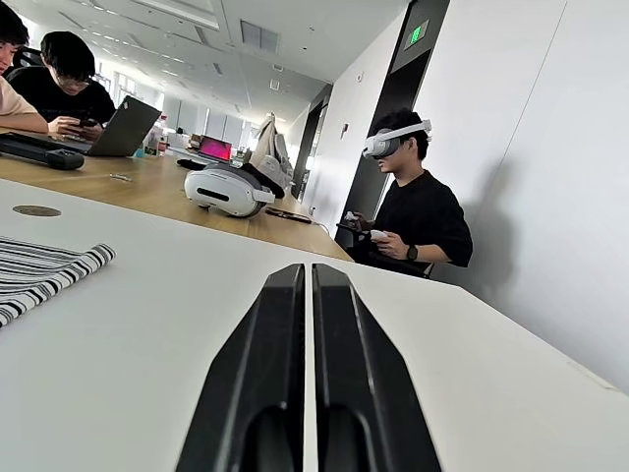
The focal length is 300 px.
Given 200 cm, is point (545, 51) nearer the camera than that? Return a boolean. True
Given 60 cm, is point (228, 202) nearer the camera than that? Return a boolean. False
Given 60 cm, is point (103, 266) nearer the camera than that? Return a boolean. True
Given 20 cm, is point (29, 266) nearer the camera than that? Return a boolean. False
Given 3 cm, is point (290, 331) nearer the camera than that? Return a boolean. False
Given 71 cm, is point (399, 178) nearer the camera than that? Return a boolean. False
